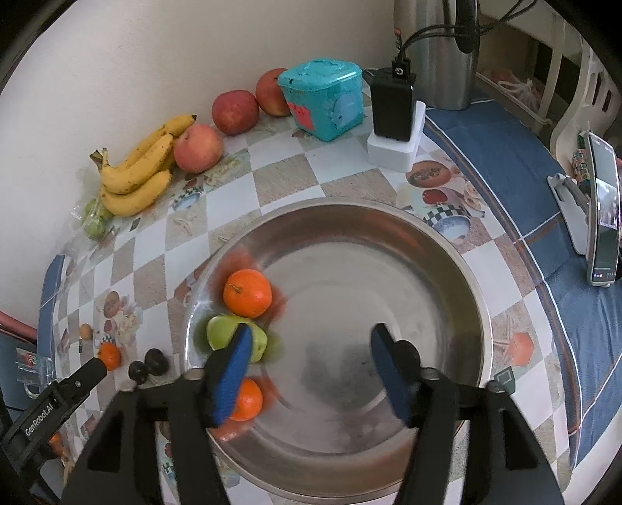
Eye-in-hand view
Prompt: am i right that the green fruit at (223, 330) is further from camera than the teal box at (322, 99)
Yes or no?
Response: no

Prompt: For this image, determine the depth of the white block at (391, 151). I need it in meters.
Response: The white block at (391, 151) sits about 0.208 m away.

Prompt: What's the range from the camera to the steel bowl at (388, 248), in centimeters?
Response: Estimated at 18.8 cm.

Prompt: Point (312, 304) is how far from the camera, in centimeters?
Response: Approximately 19.5 cm.

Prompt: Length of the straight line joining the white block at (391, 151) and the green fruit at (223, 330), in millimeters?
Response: About 223 mm.

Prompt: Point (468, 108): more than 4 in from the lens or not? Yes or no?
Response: yes

